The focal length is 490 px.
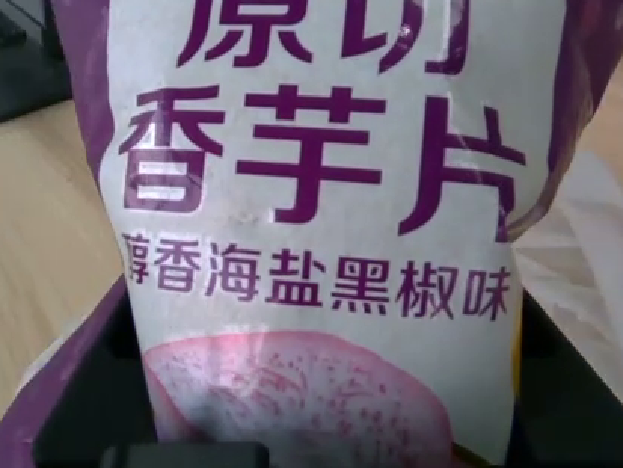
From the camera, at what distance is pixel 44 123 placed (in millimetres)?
514

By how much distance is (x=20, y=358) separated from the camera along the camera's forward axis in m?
0.289

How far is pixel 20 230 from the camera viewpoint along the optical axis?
0.379 m

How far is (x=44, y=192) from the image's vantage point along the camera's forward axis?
41.7 centimetres

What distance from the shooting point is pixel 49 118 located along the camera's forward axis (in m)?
0.523

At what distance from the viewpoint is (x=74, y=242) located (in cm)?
36.9

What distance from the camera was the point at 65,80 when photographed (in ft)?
1.848

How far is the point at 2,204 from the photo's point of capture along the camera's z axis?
0.404 m
